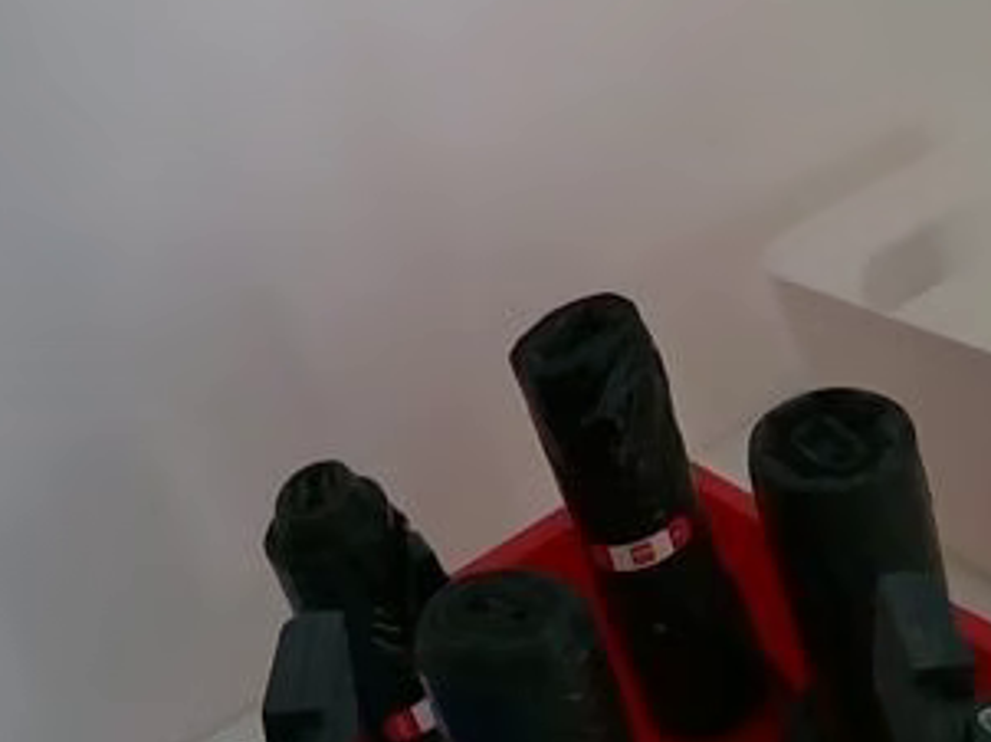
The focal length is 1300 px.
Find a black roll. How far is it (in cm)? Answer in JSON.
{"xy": [589, 362], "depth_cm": 39.1}
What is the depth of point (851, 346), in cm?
49.0
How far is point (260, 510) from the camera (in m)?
0.525
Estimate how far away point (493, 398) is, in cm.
57.0
